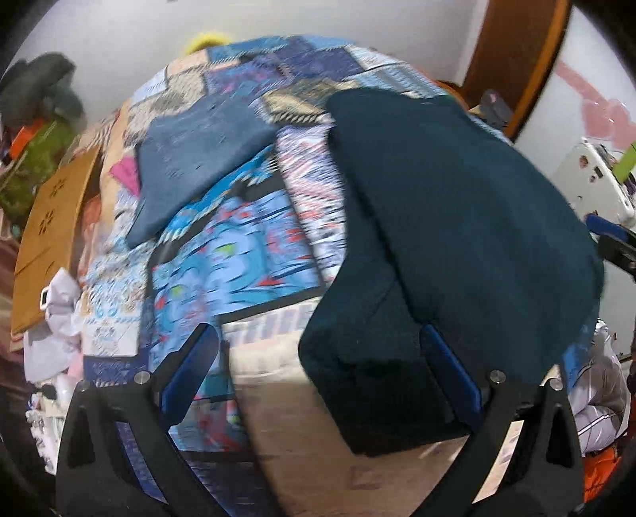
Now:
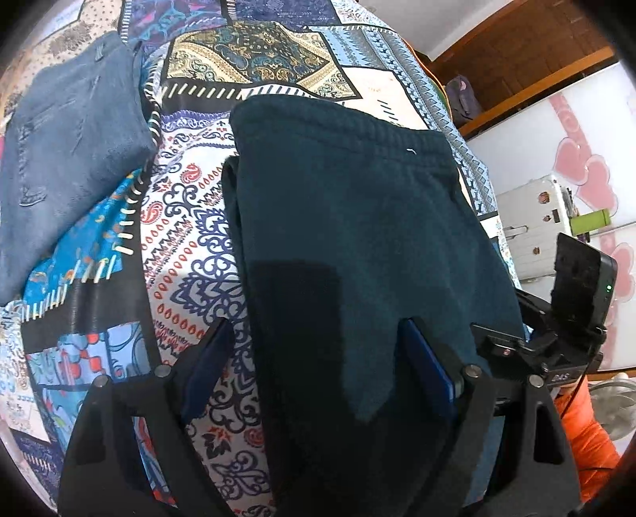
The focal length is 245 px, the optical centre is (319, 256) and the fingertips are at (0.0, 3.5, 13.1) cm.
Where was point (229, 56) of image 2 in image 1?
[305, 98]
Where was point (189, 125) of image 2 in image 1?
[293, 132]
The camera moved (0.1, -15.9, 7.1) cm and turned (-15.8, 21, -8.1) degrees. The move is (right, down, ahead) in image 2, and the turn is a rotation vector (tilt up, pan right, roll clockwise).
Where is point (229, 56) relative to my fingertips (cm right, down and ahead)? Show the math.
Same point in image 1: (305, 98)
Lens distortion: too large to triangulate
Estimated depth ≈ 18.1 cm
Right of the camera ≈ -9.6 cm
Down from the camera ≈ -21.2 cm
Offset = (right, down, depth) - fingertips = (-9.6, -21.2, 18.1) - (0.0, 3.5, 13.1) = (-9.6, -24.7, 5.0) cm
Would the fingertips close on that exact spot? no
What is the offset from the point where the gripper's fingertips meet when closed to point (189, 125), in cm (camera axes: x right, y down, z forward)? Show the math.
Same point in image 1: (293, 132)
Lens distortion: significant, but it mostly cancels in the depth
Without the rotation = (293, 132) rotated by (15.8, -21, 8.1) degrees = (207, -4)
Shift in y = -4 - 125 = -129 px
Pixels from centre = -4 - 256 = -260 px
Depth = (focal length × move down - pixels from centre × move ahead) / shift = (245 × (-15.9) - (-260) × 7.1) / (-129) = (-3895.5 - (-1846)) / (-129) = -2049.5 / (-129) = 15.9 cm
Right of the camera ≈ -10.7 cm
Down from the camera ≈ -10.8 cm
Offset = (right, down, depth) - fingertips = (-10.7, -10.8, 15.9) - (0.0, 3.5, 13.1) = (-10.7, -14.3, 2.8) cm
Would the fingertips close on that exact spot? no
